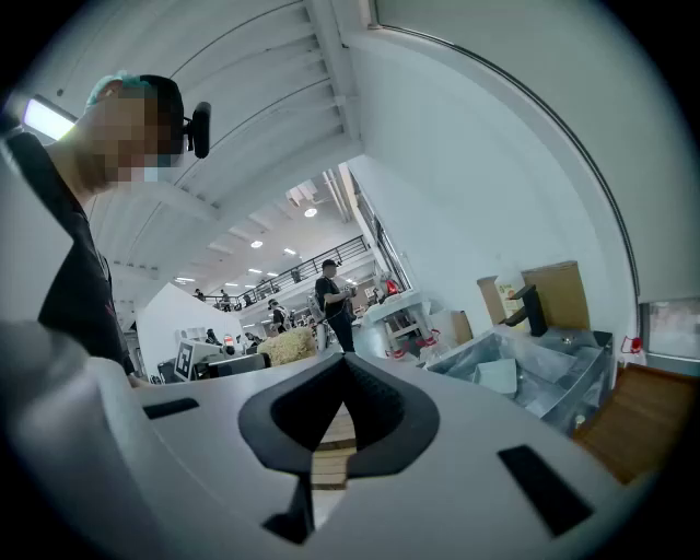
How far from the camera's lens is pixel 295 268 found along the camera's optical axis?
6501 mm

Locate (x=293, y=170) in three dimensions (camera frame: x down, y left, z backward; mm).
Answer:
(-1221, 637, -1696)

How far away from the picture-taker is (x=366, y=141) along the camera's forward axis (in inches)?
58.34

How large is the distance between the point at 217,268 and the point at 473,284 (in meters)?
7.81

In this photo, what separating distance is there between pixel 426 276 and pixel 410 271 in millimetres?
546

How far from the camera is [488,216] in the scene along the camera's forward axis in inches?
22.75

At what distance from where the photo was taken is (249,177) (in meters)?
1.67

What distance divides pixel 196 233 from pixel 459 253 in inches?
120.73

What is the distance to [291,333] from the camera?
0.616 ft

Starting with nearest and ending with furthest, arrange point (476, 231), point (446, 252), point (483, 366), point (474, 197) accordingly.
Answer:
1. point (483, 366)
2. point (474, 197)
3. point (476, 231)
4. point (446, 252)

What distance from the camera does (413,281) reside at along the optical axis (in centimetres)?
233.8

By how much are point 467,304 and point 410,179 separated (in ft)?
3.40

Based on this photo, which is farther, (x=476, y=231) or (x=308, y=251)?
(x=308, y=251)

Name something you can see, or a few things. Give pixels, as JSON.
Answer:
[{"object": "pan", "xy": [500, 375]}, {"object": "point", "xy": [345, 366]}, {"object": "sink", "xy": [569, 384]}]

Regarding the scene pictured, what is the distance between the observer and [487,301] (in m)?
0.78

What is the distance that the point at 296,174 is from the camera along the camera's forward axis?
1698 mm

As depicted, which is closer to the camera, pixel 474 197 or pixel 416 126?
pixel 474 197

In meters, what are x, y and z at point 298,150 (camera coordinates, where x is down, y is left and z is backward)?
(-1.449, 0.584, -1.620)
